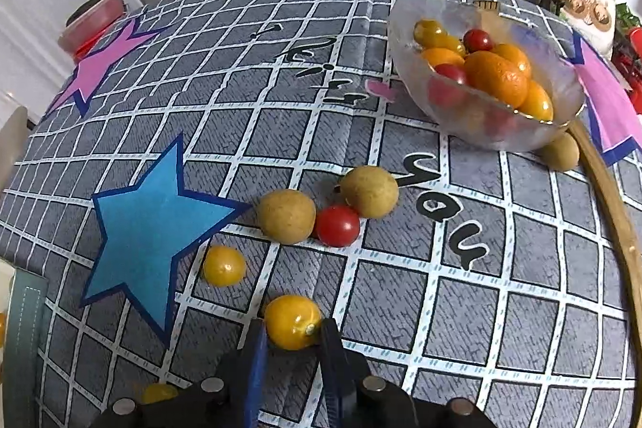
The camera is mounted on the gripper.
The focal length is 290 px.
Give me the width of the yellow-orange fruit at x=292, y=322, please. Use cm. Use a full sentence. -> From the image, the width of the yellow-orange fruit at x=292, y=322 is estimated at 2.3 cm.
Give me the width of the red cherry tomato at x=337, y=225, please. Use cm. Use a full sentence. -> From the image, the width of the red cherry tomato at x=337, y=225 is estimated at 2.0 cm.
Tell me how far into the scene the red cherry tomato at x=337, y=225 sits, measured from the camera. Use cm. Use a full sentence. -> Relative to the camera, the red cherry tomato at x=337, y=225 sits at a depth of 12.6 cm.
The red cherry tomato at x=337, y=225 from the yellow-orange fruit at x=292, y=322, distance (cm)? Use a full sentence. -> A straight line from the red cherry tomato at x=337, y=225 to the yellow-orange fruit at x=292, y=322 would be 4.5 cm long.
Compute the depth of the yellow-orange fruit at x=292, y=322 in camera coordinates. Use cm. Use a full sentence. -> In this image, the depth of the yellow-orange fruit at x=292, y=322 is roughly 11.5 cm.
